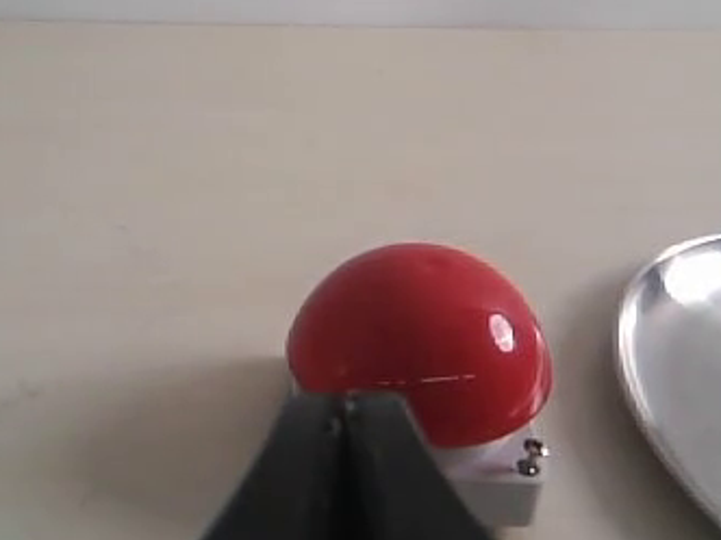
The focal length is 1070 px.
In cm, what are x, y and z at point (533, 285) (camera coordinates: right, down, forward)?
(7.9, 0.7, 49.3)

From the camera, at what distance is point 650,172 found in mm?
602

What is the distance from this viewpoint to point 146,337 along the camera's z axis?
42.5cm

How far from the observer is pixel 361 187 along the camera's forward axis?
21.46 inches

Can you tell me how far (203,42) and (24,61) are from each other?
0.11m

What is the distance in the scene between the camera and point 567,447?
1.334 feet

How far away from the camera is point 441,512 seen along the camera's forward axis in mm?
91

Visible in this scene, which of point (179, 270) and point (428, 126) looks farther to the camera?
point (428, 126)

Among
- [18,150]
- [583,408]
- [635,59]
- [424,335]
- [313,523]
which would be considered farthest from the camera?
[635,59]

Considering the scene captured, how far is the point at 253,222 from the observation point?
505 millimetres

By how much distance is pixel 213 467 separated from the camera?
1.225 ft

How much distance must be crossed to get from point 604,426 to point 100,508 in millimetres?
191

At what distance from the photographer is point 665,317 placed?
1.553ft

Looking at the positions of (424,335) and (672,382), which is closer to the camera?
(424,335)

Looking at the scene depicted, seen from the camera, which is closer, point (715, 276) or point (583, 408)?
point (583, 408)

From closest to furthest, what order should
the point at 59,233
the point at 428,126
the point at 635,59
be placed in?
the point at 59,233 < the point at 428,126 < the point at 635,59

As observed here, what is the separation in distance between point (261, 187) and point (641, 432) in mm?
226

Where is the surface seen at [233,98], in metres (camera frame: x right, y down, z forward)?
(-0.073, -0.099, 0.608)

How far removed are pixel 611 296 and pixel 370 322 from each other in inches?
7.43

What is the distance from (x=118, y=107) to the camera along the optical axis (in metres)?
0.58

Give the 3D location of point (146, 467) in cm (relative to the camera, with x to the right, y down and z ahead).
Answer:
(-7.3, 6.7, 36.9)

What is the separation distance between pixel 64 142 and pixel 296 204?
126mm

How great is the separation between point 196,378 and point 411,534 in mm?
329
